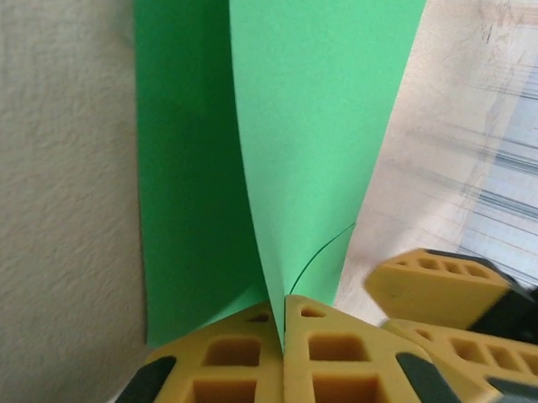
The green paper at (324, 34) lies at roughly 87 mm from the camera.
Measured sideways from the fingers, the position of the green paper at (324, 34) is 10 mm right.
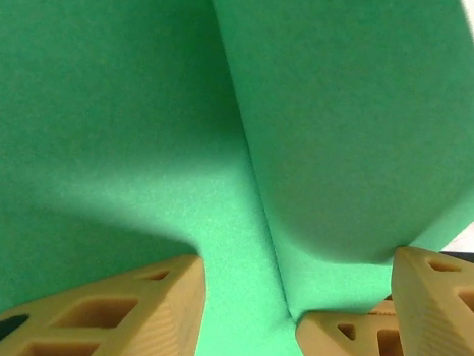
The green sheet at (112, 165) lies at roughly 70 mm from the camera.
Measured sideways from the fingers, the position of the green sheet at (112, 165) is 32 mm left.
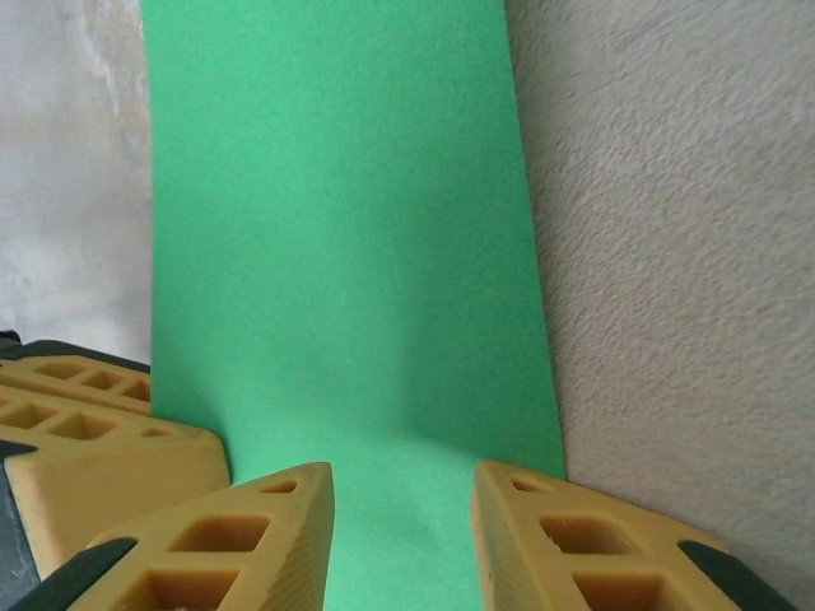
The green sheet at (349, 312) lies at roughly 99 mm from the camera.
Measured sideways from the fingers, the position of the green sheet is 12 mm left.
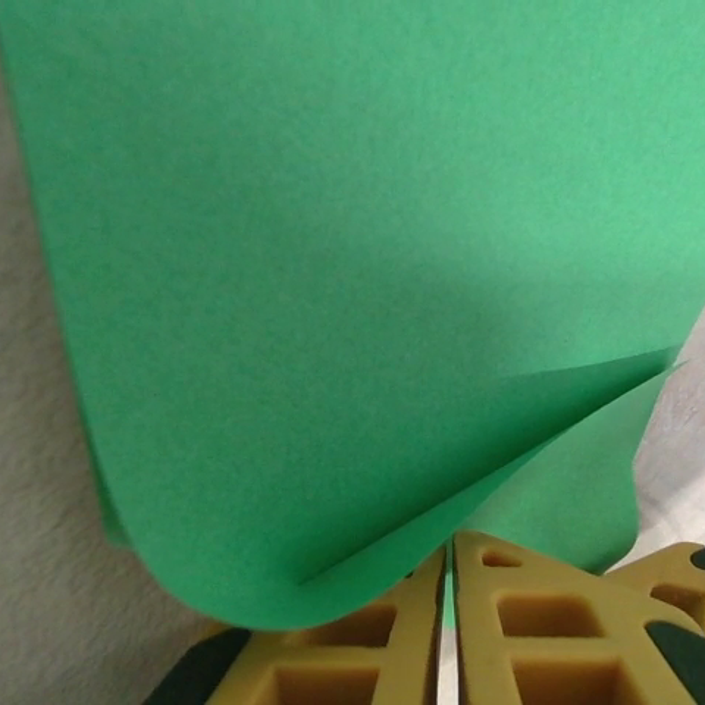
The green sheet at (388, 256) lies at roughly 57 mm from the camera.
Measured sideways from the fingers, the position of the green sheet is 5 mm left.
